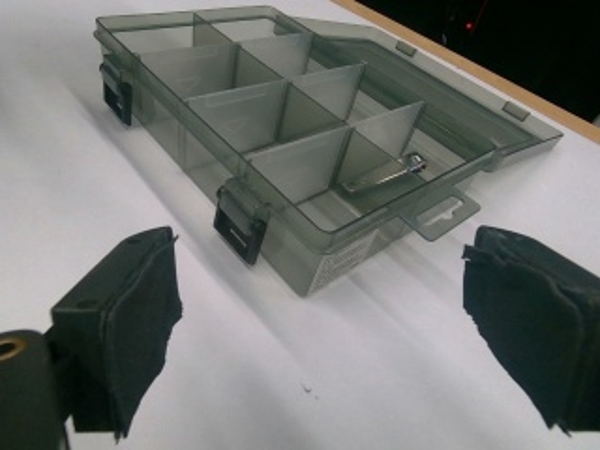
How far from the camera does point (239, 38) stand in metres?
0.290

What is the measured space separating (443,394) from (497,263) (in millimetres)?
96

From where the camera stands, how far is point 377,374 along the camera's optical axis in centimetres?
15.6

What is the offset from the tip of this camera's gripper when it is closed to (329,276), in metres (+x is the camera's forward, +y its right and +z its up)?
(0.061, 0.007, -0.015)

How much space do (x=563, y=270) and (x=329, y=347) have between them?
0.102 m

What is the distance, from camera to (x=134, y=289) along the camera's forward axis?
6.9 centimetres

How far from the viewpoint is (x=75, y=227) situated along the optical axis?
0.173 metres

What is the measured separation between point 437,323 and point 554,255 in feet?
0.354

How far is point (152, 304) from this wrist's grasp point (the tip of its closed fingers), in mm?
49

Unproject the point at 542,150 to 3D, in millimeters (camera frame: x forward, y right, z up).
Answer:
(311, 182, 56)

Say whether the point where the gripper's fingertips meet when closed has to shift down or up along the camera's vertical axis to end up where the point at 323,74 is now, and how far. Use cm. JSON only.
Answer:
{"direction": "up", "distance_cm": 9.4}

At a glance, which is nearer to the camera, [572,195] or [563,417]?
[563,417]

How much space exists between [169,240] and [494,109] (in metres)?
0.334

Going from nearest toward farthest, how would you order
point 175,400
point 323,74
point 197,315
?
point 175,400 < point 197,315 < point 323,74

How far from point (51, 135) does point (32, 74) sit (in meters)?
0.069

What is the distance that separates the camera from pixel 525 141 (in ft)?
0.999

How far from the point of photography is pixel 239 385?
0.141 meters

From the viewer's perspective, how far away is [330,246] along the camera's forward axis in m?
0.148

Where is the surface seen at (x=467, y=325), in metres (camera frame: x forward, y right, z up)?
(0.182, 0.074, -0.044)

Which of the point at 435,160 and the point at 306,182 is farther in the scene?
the point at 435,160

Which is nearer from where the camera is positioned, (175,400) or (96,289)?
(96,289)

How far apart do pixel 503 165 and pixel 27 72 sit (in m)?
0.317

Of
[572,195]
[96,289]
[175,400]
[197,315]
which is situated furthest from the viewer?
[572,195]

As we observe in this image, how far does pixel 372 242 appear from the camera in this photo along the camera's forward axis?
0.181 metres

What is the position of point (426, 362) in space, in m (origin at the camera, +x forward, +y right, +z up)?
(0.164, 0.050, -0.055)

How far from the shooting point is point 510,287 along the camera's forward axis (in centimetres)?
7.8

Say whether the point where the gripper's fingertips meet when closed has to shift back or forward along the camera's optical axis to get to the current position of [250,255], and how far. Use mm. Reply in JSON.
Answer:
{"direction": "forward", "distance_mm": 58}
